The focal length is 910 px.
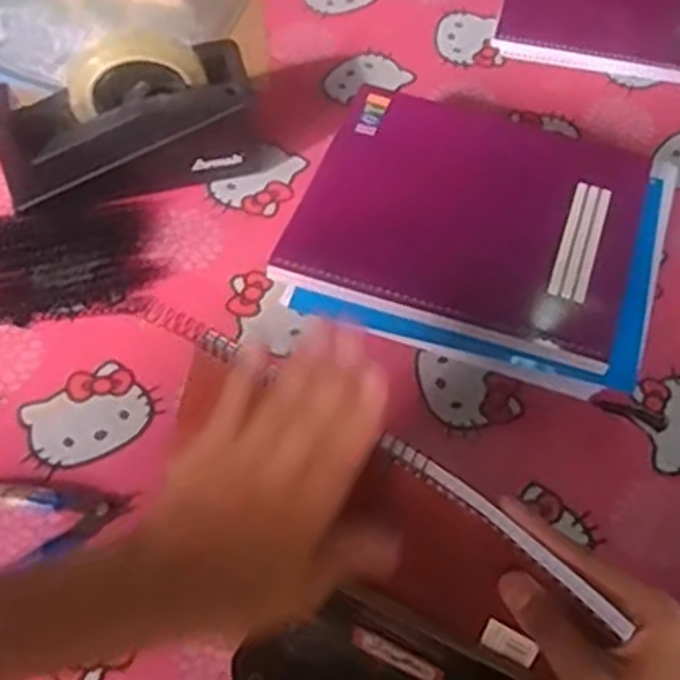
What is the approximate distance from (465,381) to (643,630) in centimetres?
31.1

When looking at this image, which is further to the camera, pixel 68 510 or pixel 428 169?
pixel 428 169

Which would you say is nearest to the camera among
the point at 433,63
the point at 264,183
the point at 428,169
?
the point at 428,169

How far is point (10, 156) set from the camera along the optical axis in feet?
2.433

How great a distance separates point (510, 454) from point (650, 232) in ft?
0.659

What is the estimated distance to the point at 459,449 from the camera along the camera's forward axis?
2.134ft

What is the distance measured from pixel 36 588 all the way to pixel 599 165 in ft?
1.641

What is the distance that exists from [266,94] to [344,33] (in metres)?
0.124

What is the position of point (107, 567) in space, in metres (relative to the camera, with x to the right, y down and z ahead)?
(-0.101, 0.100, 0.428)

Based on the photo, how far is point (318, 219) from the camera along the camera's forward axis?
0.690 meters

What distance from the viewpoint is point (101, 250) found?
0.753 metres

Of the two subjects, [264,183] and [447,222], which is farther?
[264,183]

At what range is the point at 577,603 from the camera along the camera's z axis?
1.325ft

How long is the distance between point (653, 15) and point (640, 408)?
0.492m

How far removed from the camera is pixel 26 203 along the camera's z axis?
0.766 metres

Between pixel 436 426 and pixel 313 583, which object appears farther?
pixel 436 426

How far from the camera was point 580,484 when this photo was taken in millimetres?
636

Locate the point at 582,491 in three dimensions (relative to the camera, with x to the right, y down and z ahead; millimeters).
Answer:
(171, 105, 633)

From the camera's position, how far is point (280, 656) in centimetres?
57.4

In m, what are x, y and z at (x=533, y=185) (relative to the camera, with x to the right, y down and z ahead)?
(0.154, -0.123, 0.700)

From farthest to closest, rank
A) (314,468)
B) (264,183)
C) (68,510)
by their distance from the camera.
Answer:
(264,183) > (68,510) > (314,468)

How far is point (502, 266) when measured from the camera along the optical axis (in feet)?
2.206

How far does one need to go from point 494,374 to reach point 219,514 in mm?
313
